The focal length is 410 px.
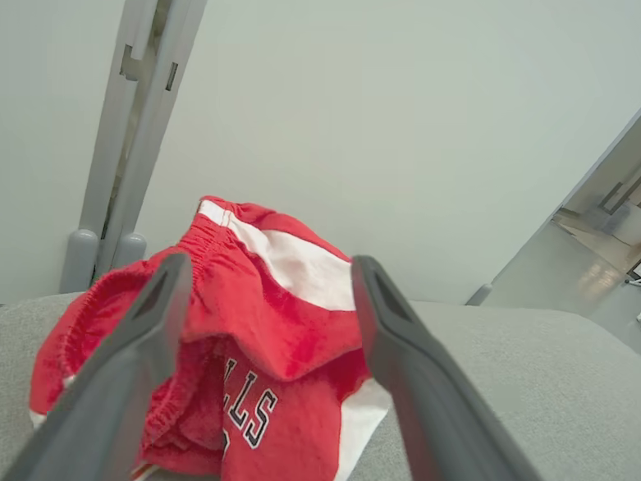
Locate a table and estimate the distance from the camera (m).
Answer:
(542,409), 0.440 m

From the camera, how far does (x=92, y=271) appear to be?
1.787 ft

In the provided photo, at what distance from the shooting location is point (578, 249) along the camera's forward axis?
2.858 metres

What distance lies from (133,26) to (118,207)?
234 millimetres

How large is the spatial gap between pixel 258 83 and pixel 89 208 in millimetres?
282

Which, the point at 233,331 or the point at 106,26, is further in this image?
the point at 106,26

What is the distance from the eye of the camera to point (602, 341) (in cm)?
71.9

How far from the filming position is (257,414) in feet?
0.610

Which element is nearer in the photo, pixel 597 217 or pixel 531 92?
pixel 531 92

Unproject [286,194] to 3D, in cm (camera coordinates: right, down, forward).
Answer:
(-5.4, -7.2, 63.0)

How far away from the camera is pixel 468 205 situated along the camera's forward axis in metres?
0.835

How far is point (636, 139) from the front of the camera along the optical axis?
126.20 inches

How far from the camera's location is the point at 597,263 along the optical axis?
2775mm

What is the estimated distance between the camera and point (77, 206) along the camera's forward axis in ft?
1.606

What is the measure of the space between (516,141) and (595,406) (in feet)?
1.512

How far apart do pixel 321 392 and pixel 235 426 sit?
43mm

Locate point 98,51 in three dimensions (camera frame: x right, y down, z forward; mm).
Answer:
(-241, -208, 400)

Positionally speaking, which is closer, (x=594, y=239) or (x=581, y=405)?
(x=581, y=405)

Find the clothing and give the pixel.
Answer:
(257, 364)
